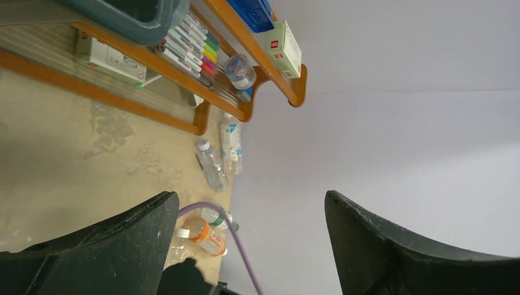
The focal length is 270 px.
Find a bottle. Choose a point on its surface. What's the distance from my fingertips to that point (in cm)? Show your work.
Where the fingertips would meet: at (250, 193), depth ≈ 14.8 cm
Bottle: at (210, 161), depth ≈ 78.2 cm
Ahead = object depth - fingertip depth = 78.2 - 14.8 = 63.4 cm
Right of the fingertips ≈ -15.0 cm
Down from the fingertips ≈ 0.9 cm
Straight-line distance = √(ahead² + right² + down²) = √(63.4² + (-15.0)² + 0.9²) = 65.2 cm
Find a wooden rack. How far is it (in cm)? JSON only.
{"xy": [219, 96], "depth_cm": 56.7}
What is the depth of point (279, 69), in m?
0.491
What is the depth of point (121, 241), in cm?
8.8
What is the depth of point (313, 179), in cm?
92.8
